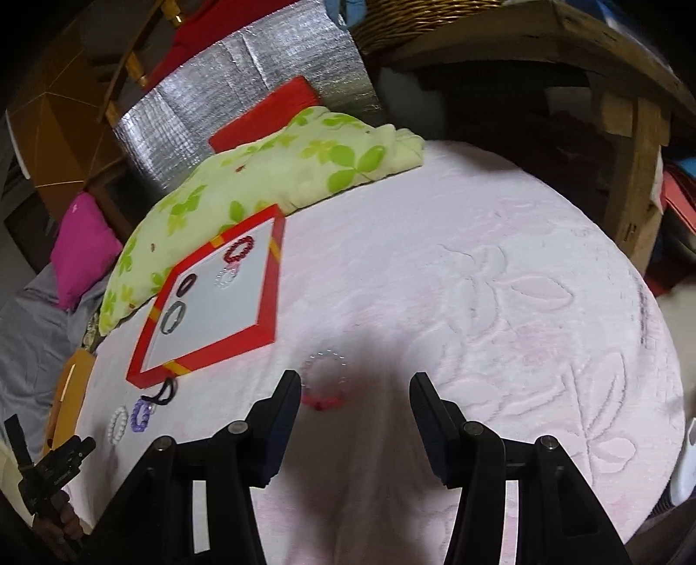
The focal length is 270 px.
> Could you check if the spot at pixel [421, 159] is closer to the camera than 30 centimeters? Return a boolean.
False
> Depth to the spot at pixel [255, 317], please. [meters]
About 0.286 meters
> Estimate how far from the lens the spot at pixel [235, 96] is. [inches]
About 26.1 inches
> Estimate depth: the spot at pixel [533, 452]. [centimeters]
About 6.2 centimeters
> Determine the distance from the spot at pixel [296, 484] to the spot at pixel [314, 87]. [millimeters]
About 1022 millimeters
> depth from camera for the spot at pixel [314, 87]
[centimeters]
About 67.9 centimeters
